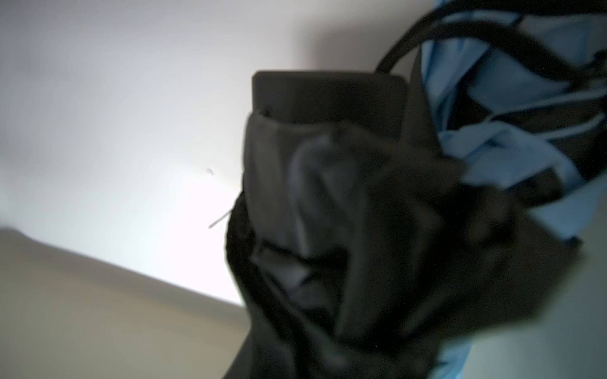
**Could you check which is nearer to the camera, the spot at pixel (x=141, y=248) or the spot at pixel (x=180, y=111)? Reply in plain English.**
Between the spot at pixel (x=141, y=248) and the spot at pixel (x=180, y=111), the one more in the foreground is the spot at pixel (x=180, y=111).

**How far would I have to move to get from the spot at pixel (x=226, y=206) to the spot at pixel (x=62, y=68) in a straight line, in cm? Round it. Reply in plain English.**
In the real scene, the spot at pixel (x=226, y=206) and the spot at pixel (x=62, y=68) are separated by 12 cm, point to point.

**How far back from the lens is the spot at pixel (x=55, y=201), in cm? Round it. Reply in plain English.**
From where the picture was taken, the spot at pixel (x=55, y=201) is about 15 cm away.

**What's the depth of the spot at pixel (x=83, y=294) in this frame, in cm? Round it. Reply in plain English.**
The spot at pixel (x=83, y=294) is at a depth of 16 cm.

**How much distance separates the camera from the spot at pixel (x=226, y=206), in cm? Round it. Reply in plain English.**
The distance from the camera to the spot at pixel (x=226, y=206) is 14 cm.

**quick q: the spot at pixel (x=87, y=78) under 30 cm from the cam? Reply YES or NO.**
YES.

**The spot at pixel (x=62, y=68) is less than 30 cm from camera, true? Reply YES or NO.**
YES.

